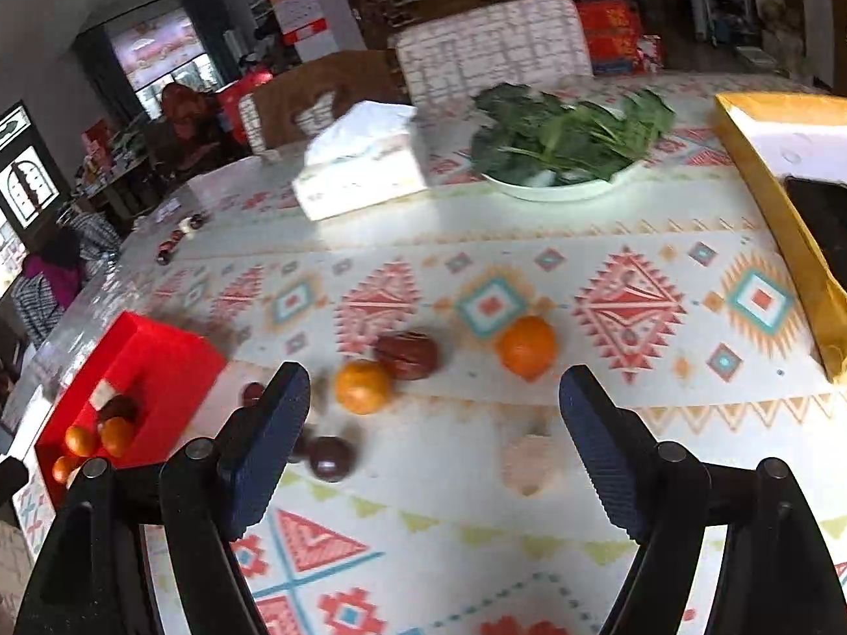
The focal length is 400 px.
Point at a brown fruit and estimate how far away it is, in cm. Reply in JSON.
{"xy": [408, 354], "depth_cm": 22.0}
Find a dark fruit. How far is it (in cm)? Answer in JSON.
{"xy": [332, 458], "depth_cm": 18.9}
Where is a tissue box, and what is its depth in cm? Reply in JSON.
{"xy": [362, 168], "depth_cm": 39.6}
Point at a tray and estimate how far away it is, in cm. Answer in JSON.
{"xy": [167, 353], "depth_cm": 34.5}
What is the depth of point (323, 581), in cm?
15.1
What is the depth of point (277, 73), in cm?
257.8
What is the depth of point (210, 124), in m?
3.214
